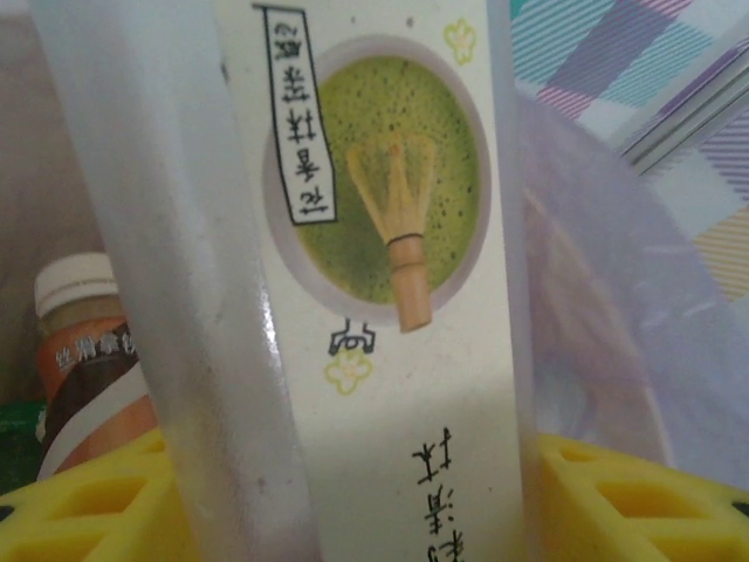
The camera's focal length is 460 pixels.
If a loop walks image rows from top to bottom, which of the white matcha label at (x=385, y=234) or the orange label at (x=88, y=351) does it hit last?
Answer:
The orange label.
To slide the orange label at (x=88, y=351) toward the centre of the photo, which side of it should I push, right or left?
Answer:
Left.
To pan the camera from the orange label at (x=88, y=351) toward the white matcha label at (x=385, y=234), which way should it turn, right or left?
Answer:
Right.
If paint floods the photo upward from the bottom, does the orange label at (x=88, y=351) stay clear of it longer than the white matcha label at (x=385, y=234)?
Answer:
No.
